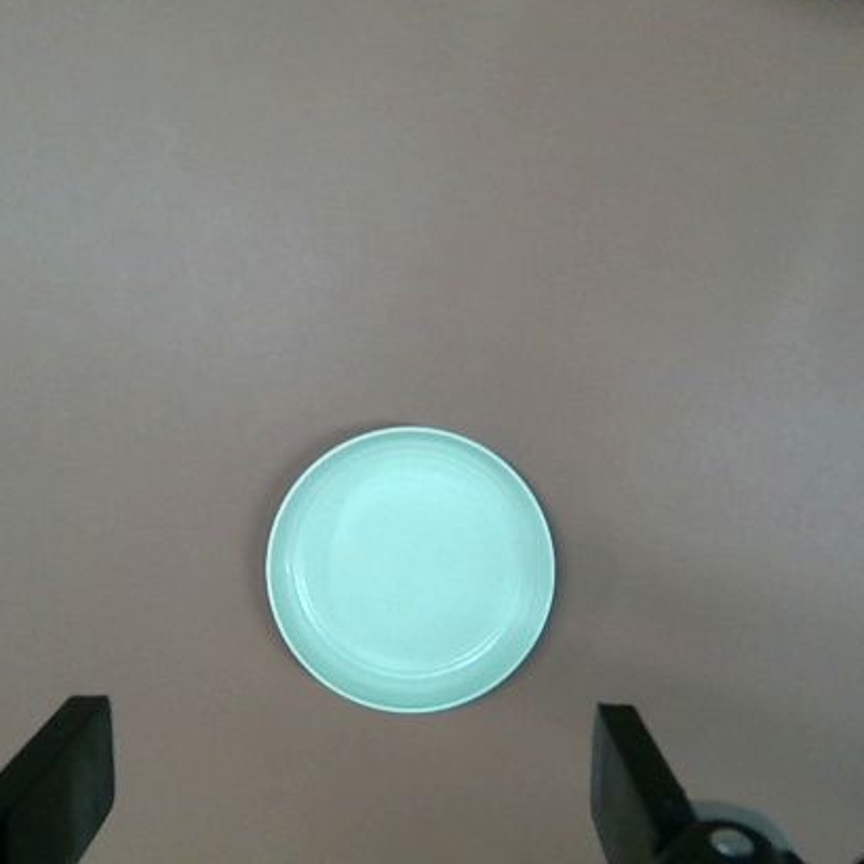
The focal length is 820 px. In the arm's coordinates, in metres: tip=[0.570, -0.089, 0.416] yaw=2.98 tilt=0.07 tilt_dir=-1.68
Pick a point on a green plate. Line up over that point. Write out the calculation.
Green plate: pixel (411, 553)
Going straight down, the gripper lands at: (396, 508)
Error right in the picture ~ 0.010 m
Error up in the picture ~ -0.033 m
Picture right, in the arm's axes = (cos(yaw), sin(yaw)) = (cos(2.98), sin(2.98)) = (-0.987, 0.161)
Picture up, in the arm's axes = (-sin(yaw), cos(yaw)) = (-0.161, -0.987)
Move = error right * picture right + error up * picture up = 0.010 * (-0.987, 0.161) + (-0.033) * (-0.161, -0.987) = (-0.005, 0.034) m
New position = tip + move = (0.570, -0.089) + (-0.005, 0.034) = (0.565, -0.055) m
Length of the move = sqrt((-0.005)**2 + 0.034**2) = 0.034 m
Lined up before moving (within 0.02 m)? 0.034 >= 0.02, so no
